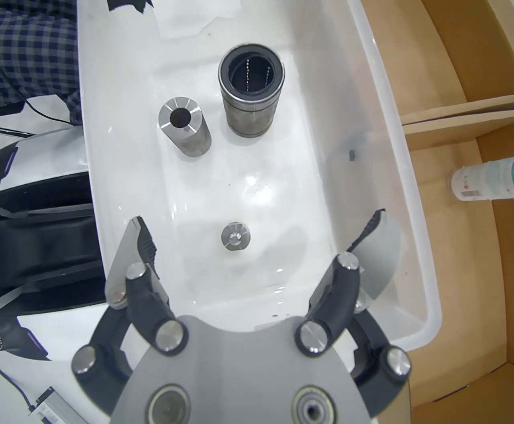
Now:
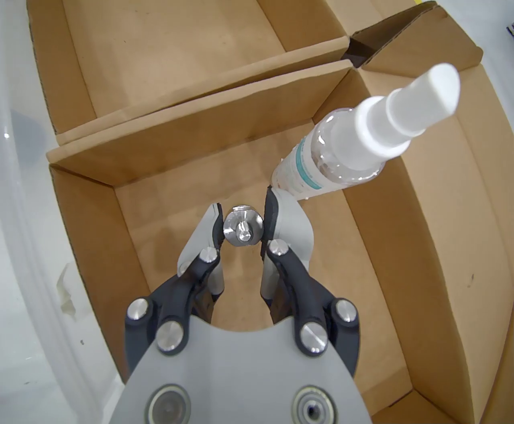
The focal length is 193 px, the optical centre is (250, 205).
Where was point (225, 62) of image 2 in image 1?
[418, 80]
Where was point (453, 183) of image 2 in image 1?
out of view
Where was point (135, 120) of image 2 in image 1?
[424, 124]
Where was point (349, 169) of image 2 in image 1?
out of view
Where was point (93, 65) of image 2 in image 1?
hidden
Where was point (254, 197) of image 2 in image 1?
[433, 193]
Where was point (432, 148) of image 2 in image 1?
out of view
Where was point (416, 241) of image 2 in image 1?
out of view
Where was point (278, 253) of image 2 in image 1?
moved
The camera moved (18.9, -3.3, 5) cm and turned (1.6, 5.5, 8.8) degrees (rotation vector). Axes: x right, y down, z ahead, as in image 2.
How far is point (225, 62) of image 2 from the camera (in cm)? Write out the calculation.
Match in image 1: (418, 80)
Lens distortion: too large to triangulate
Depth by eye ≈ 19.0 cm
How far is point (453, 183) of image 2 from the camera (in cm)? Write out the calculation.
Match in image 1: out of view, so can't triangulate
Depth by eye ≈ 15.8 cm
